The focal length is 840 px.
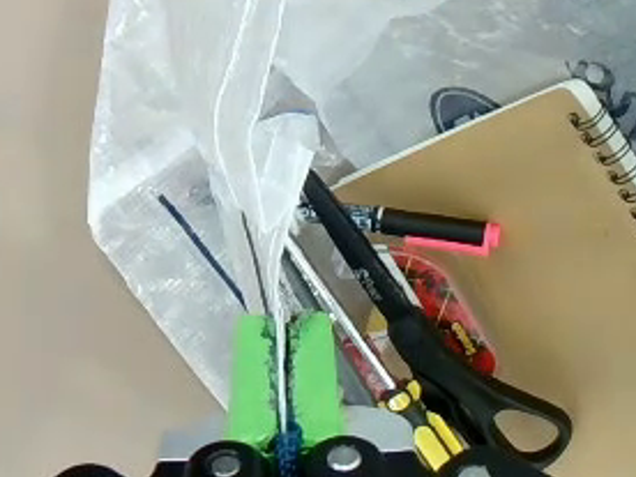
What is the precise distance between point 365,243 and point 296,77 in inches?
2.90

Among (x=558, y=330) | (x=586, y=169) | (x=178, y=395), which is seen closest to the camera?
(x=586, y=169)

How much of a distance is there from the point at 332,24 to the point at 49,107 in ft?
0.452

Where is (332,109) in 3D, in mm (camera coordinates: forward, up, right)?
(347, 54, 6)

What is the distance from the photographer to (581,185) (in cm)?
27.7

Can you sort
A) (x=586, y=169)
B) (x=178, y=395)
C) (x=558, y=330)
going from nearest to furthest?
1. (x=586, y=169)
2. (x=558, y=330)
3. (x=178, y=395)

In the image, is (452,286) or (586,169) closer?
(586,169)

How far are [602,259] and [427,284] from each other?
83mm

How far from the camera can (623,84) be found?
9.94 inches

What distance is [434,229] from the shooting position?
1.064 ft

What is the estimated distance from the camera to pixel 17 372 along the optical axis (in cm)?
35.7

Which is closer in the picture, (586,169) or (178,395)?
(586,169)

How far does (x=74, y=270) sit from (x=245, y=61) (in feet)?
0.777

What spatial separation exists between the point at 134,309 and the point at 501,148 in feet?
0.586

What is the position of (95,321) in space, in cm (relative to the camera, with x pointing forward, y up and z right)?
(36.3, -3.8, -9.9)

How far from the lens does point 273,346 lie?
13.1cm

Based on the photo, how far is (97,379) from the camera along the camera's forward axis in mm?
366

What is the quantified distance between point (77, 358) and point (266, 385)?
0.263 metres

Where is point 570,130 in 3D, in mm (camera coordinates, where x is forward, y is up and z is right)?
(262, 34, 82)

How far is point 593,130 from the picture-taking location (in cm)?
25.7

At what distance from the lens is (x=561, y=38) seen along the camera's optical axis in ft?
0.818

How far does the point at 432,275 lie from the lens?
1.155 feet
